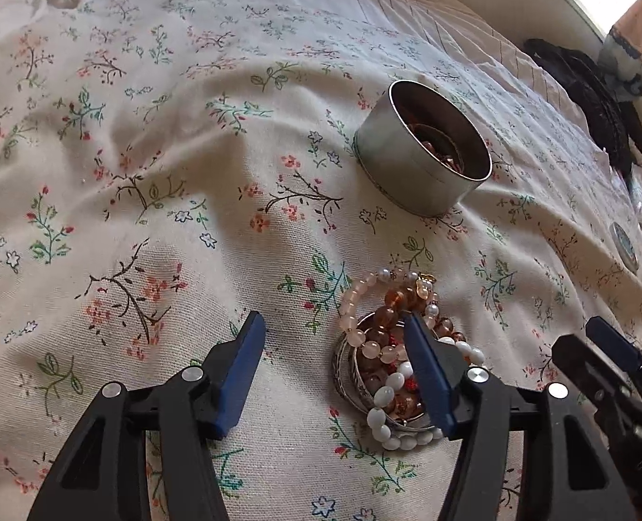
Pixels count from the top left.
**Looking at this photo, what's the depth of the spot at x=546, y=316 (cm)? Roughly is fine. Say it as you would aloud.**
nineteen centimetres

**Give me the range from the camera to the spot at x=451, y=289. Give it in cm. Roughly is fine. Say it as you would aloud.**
seventeen centimetres

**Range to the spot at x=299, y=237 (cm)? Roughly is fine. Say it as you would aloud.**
fourteen centimetres

